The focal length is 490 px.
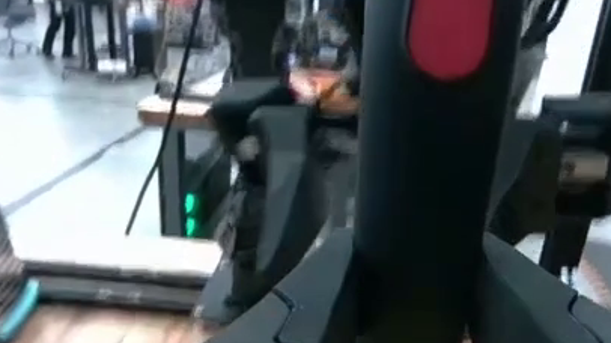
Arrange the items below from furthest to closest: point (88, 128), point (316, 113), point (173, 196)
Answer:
point (88, 128)
point (173, 196)
point (316, 113)

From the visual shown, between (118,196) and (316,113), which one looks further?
(118,196)

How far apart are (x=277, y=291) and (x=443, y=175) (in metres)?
0.032

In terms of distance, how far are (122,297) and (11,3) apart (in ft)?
19.556

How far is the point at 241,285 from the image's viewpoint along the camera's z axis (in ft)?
1.959

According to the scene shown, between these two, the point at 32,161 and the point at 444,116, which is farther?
the point at 32,161

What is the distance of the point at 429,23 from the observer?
0.071m

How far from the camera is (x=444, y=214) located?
0.081 metres

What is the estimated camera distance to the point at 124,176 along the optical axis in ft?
10.580

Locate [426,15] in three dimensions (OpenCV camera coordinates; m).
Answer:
(0.018, -0.023, 0.071)

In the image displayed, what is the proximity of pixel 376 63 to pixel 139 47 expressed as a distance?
19.093ft

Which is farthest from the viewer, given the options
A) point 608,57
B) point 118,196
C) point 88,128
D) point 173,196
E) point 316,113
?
point 88,128

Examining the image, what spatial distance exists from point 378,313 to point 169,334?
0.554 meters

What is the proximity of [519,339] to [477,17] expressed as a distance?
4.8cm

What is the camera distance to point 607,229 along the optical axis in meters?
2.798

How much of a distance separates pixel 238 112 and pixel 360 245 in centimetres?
16.3

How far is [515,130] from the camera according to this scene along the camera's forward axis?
0.184 meters

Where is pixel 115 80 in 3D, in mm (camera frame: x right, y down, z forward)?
(-1998, -967, 5477)

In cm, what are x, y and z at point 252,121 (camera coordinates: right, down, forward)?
(-2.4, -2.3, 23.0)

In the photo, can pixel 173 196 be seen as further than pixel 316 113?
Yes

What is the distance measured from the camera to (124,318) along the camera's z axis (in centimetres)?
61.6

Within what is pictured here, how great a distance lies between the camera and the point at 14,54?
571.3cm

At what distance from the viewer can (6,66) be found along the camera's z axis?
5665 millimetres
